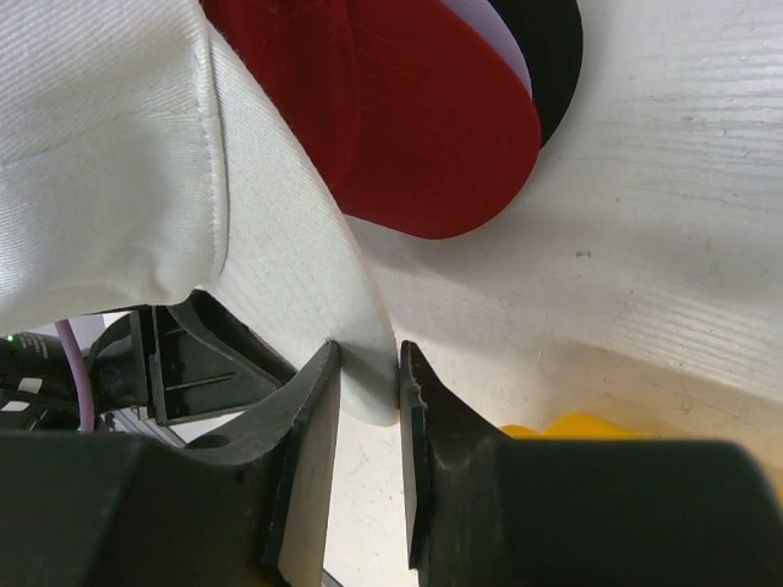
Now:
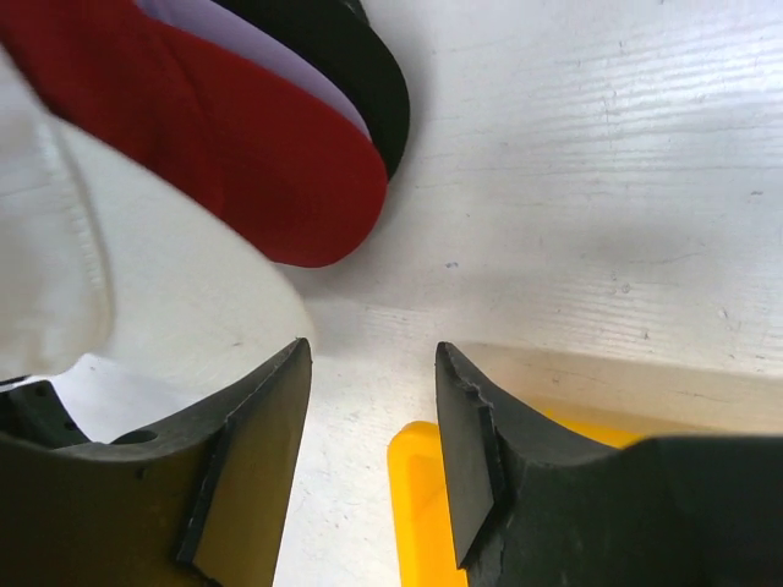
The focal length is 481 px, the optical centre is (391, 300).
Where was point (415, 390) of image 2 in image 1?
[506, 382]
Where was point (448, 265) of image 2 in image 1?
[578, 254]
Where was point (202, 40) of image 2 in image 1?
out of view
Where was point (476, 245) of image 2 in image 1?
[620, 236]
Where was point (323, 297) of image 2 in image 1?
[420, 263]
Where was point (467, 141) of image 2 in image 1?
[638, 109]
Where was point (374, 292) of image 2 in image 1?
[481, 269]
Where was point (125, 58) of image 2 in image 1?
out of view
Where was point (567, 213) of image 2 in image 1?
[754, 216]
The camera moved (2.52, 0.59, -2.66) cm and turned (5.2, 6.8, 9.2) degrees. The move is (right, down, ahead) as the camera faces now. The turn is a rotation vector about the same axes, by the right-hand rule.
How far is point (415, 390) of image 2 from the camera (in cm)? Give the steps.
In image 1: (506, 382)
Lens distortion: small
Corrected for the turn = (506, 382) rotated by (-5.2, -6.8, -9.2) degrees = (464, 410)
Parallax in x = 464 - 415 = 49 px
Pixels from centre = 464 - 391 = 73 px
Depth = (focal length × move right - pixels from centre × move ahead) / parallax = (481 × 2.52 - 73 × (-2.66)) / 49 = (1212.12 - (-194.18)) / 49 = 1406.3 / 49 = 28.7 cm
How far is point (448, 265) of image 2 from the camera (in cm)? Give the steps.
In image 1: (578, 254)
Lens distortion: small
Corrected for the turn = (578, 254) rotated by (-5.2, -6.8, -9.2) degrees = (508, 275)
Parallax in x = 508 - 448 = 60 px
Pixels from centre = 508 - 391 = 117 px
Depth = (focal length × move right - pixels from centre × move ahead) / parallax = (481 × 2.52 - 117 × (-2.66)) / 60 = (1212.12 - (-311.22)) / 60 = 1523.34 / 60 = 25.4 cm
